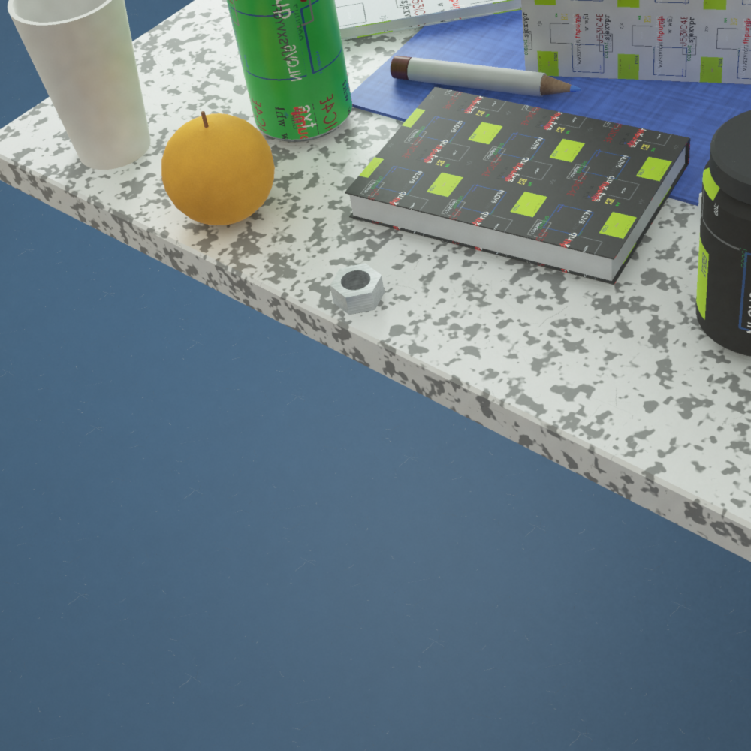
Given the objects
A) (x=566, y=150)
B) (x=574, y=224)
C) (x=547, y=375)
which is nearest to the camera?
(x=547, y=375)

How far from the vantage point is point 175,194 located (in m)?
0.785

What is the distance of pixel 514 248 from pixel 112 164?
0.288m

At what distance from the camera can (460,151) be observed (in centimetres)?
80.1

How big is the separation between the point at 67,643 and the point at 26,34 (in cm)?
80.2

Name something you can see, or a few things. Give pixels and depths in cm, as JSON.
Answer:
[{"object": "book", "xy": [522, 182], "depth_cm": 77.1}, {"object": "cup", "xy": [88, 75], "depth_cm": 81.7}]

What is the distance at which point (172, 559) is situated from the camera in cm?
148.4

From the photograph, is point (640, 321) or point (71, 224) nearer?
point (640, 321)

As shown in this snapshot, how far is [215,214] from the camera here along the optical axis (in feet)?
2.581

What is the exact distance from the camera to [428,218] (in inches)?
30.27

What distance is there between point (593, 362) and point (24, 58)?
6.082 ft

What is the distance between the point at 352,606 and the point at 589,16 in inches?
29.77

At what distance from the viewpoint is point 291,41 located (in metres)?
0.807

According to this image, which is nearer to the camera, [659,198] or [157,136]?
[659,198]

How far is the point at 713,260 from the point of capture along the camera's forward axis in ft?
2.129

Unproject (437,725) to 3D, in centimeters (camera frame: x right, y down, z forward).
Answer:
(6.1, 34.2, 129.5)

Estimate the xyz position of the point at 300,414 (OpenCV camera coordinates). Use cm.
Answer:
(-9.2, 4.8, 161.5)

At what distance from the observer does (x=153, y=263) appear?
185.9 cm
